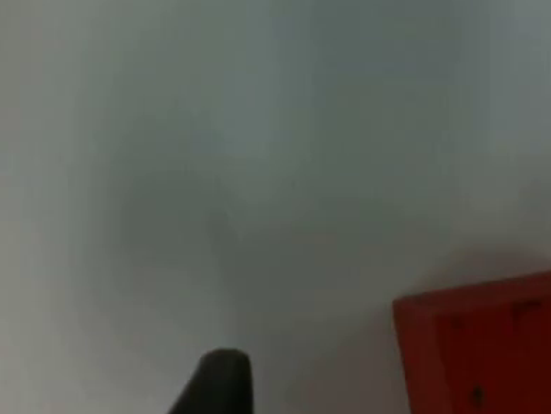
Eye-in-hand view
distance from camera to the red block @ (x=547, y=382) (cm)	17.6
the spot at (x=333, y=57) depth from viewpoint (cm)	23.0
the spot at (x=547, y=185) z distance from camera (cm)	23.0
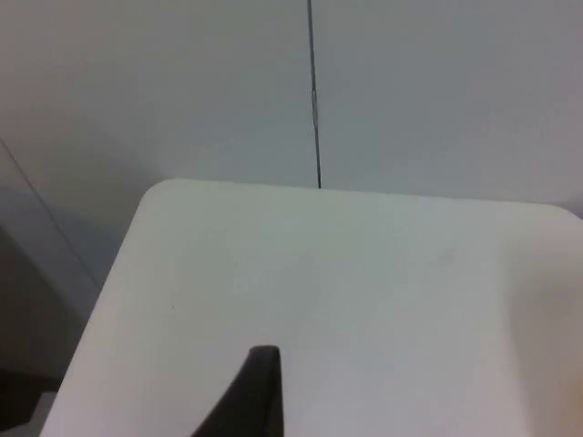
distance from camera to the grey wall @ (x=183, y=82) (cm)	58.9
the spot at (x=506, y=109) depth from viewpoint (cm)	54.9
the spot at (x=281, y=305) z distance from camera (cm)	58.0
